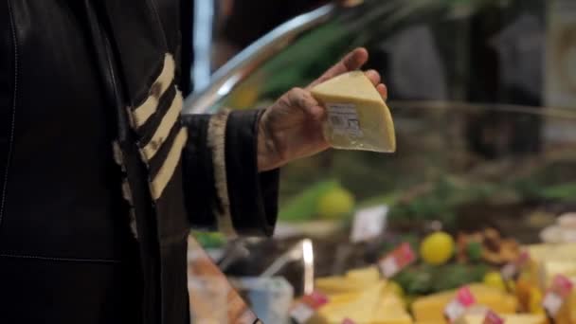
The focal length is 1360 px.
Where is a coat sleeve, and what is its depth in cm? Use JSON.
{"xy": [227, 175], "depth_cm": 188.4}
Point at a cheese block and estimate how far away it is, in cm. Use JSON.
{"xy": [355, 114], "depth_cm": 164.0}
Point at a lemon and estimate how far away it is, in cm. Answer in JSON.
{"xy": [437, 248], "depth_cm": 257.2}
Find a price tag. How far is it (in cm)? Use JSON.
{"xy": [557, 295], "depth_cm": 226.2}
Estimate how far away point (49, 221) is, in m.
1.456
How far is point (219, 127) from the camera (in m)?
1.893
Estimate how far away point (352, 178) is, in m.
2.789
